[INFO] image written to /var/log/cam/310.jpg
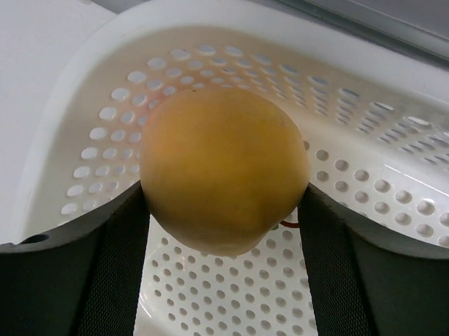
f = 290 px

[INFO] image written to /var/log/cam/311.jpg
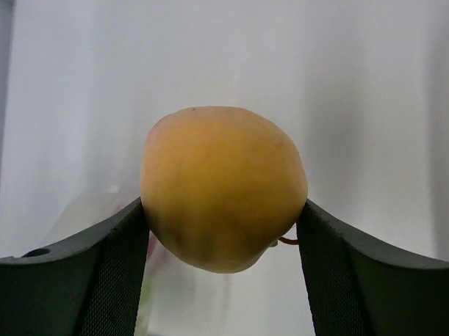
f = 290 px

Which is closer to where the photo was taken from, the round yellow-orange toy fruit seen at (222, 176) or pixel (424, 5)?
round yellow-orange toy fruit seen at (222, 176)
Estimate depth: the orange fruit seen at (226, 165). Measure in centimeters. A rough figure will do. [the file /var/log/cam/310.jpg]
11
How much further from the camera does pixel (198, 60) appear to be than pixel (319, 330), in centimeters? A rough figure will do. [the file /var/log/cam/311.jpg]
27
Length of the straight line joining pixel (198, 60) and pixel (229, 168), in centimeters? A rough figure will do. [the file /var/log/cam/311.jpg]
31
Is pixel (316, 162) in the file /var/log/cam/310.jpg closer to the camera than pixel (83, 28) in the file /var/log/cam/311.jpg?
yep
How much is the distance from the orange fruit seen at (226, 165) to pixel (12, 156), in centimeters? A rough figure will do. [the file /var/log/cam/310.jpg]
20
